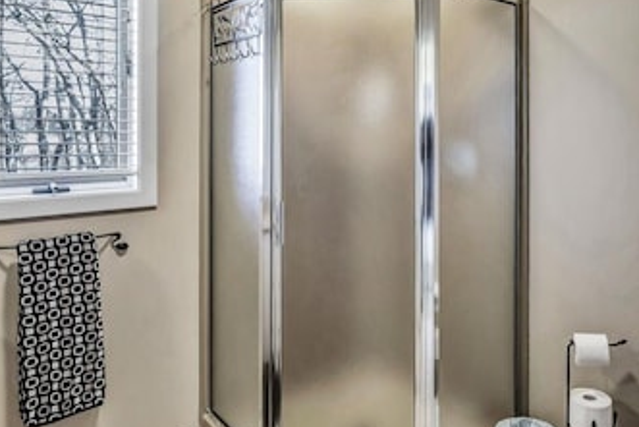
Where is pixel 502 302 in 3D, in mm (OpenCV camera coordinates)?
(765, 359, 2172)

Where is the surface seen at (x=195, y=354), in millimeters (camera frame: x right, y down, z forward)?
(-515, 596, 2541)

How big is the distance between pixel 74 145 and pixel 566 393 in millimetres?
2130

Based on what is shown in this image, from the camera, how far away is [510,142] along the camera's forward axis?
2.09 m

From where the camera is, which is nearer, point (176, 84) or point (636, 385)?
point (636, 385)

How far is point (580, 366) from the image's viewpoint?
193 cm

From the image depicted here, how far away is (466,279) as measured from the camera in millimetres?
2047

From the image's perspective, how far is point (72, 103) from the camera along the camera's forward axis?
215 cm

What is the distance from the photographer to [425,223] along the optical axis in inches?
76.0

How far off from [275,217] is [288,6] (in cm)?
78

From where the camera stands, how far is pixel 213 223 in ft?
8.00

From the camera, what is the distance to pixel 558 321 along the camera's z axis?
81.7 inches

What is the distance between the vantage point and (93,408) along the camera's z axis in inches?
89.9

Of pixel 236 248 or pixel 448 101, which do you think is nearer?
pixel 448 101

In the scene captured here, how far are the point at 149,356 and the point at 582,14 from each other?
7.30ft

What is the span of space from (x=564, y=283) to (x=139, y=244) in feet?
5.64

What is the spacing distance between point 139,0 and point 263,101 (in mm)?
722

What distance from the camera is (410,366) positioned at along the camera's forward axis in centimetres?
203

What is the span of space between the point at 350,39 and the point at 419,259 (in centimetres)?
85

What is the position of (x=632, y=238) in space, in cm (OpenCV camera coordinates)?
(112, 9, 179)
